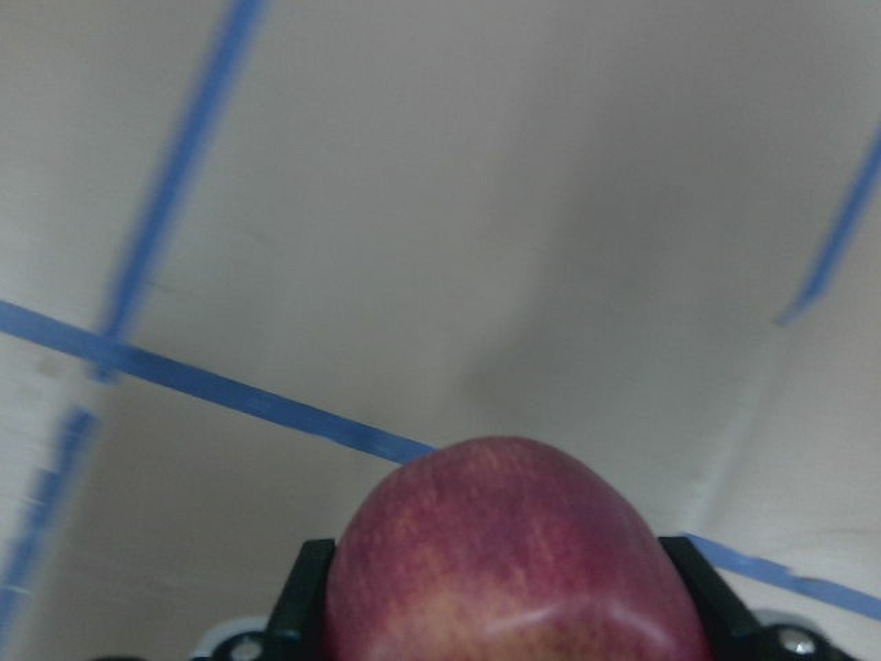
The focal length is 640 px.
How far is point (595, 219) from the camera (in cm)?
24.4
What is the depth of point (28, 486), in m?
0.222
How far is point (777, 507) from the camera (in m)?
0.276
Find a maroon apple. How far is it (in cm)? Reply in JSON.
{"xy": [493, 550], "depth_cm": 10.5}
